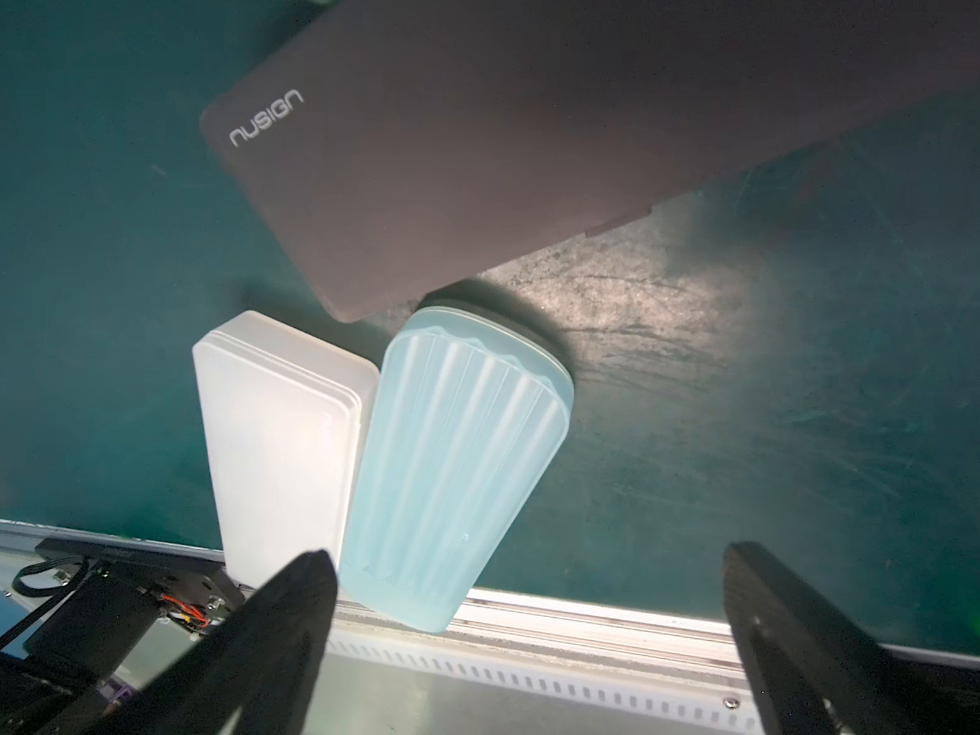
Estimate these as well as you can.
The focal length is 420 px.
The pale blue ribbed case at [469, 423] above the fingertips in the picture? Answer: yes
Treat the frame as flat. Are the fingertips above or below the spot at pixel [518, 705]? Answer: above
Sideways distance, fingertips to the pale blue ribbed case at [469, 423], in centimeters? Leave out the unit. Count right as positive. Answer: -2.1
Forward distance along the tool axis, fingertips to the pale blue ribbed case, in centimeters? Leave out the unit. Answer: 7.2
